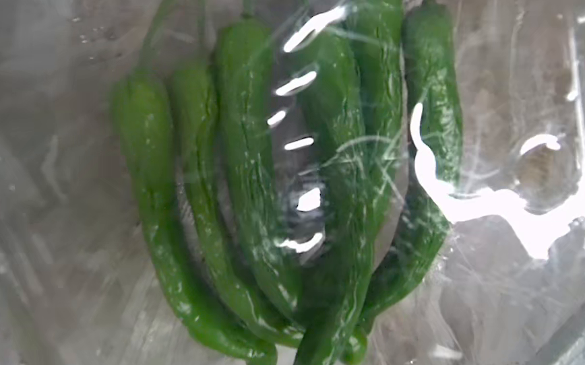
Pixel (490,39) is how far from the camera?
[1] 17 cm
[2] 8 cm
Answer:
[1] 17 cm
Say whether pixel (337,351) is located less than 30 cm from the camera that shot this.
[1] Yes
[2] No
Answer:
[1] Yes
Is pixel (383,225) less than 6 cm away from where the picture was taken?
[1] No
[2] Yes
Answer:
[1] No
